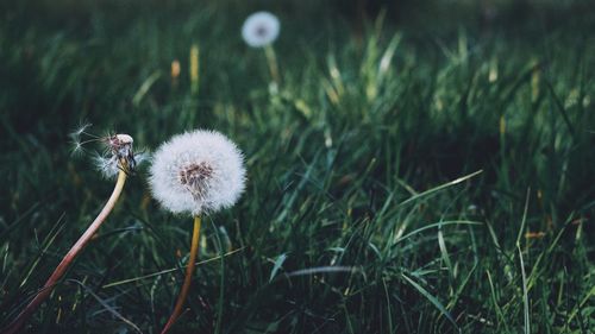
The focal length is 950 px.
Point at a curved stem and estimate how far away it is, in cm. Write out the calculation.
Position in the image: (187, 276)
Opposite edges: (167, 332), (199, 216)
Size in pixels = sqrt((199 - 167)^2 + (332 - 216)^2) = 120 px
Physical size ≈ 5.7 cm
Distance from the camera = focal length * physical size / size in pixels = 950 * 5.7 / 120 = 45.1 cm
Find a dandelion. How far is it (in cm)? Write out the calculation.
Position in the image: (110, 168)
Opposite edges: (17, 332), (124, 134)
Size in pixels = sqrt((124 - 17)^2 + (332 - 134)^2) = 225 px
Physical size ≈ 10.6 cm
Distance from the camera = focal length * physical size / size in pixels = 950 * 10.6 / 225 = 44.8 cm
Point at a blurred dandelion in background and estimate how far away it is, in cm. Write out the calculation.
Position in the image: (264, 38)
Opposite edges: (256, 12), (276, 92)
Size in pixels = sqrt((276 - 256)^2 + (92 - 12)^2) = 82 px
Physical size ≈ 8.8 cm
Distance from the camera = focal length * physical size / size in pixels = 950 * 8.8 / 82 = 102.0 cm
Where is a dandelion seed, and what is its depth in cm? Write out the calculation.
Position in the image: (195, 184)
Opposite edges: (164, 332), (205, 132)
Size in pixels = sqrt((205 - 164)^2 + (332 - 132)^2) = 204 px
Physical size ≈ 10.0 cm
Distance from the camera = focal length * physical size / size in pixels = 950 * 10.0 / 204 = 46.6 cm
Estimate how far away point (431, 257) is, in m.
0.588
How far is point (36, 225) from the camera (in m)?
0.626
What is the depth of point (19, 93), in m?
0.801
